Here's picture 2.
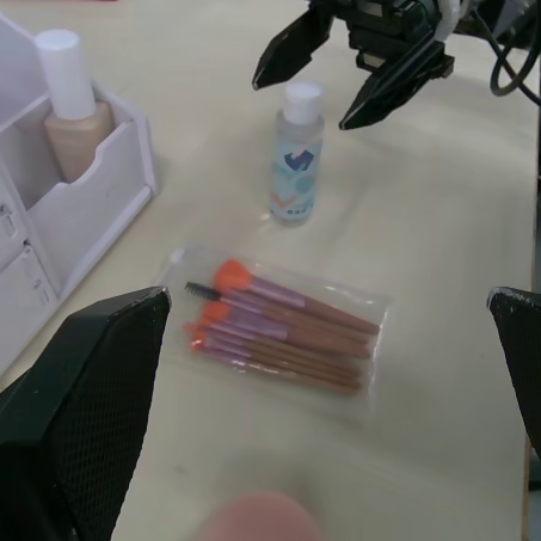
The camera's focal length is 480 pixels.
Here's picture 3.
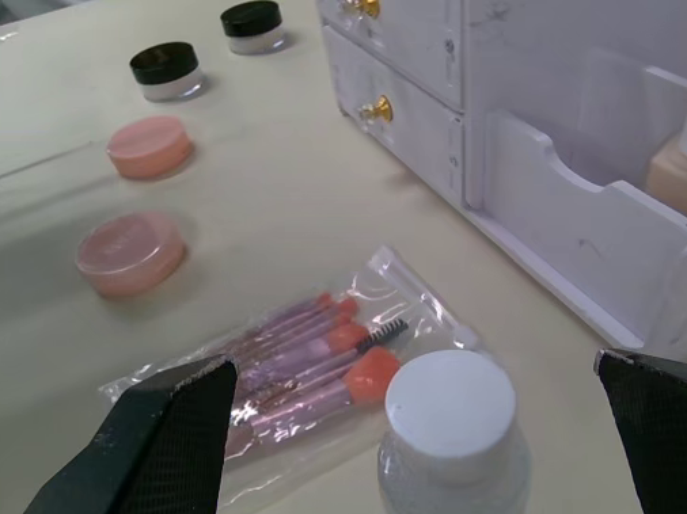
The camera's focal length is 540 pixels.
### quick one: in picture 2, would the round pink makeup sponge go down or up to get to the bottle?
up

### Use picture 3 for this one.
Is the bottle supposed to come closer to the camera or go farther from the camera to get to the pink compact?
farther

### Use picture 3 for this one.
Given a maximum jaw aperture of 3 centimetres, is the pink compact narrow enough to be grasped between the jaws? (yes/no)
no

